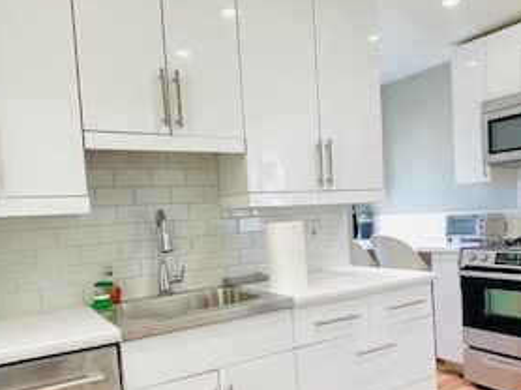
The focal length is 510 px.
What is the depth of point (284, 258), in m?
2.168
